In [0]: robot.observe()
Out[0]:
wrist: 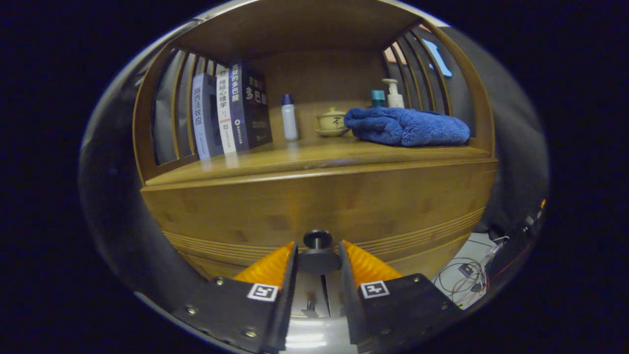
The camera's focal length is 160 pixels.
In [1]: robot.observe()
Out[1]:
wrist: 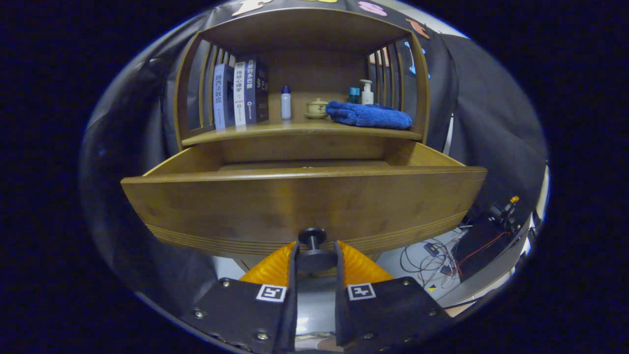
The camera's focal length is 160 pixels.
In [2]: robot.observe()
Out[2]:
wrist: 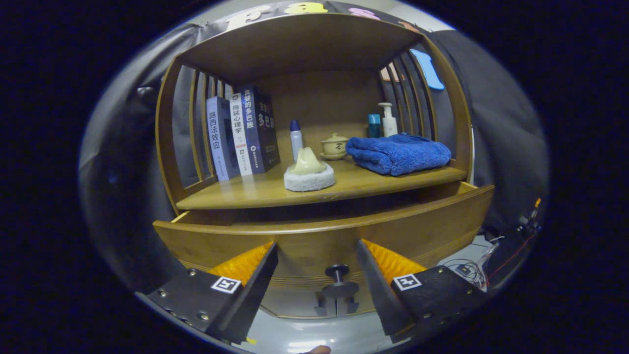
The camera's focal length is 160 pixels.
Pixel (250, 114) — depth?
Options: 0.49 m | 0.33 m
0.33 m
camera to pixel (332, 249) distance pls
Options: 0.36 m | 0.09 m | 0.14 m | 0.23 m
0.14 m
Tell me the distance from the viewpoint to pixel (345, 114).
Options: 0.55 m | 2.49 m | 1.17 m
0.55 m
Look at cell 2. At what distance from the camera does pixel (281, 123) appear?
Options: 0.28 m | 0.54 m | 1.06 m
0.54 m
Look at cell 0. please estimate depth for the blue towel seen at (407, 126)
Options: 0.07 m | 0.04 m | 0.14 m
0.14 m
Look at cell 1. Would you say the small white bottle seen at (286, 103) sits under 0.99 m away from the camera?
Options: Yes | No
Yes
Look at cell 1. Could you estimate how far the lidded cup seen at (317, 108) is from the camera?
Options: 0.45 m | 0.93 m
0.45 m
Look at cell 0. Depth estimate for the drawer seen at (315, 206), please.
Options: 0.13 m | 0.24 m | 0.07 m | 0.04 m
0.13 m
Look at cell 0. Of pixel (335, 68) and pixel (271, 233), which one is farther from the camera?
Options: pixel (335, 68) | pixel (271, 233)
pixel (335, 68)
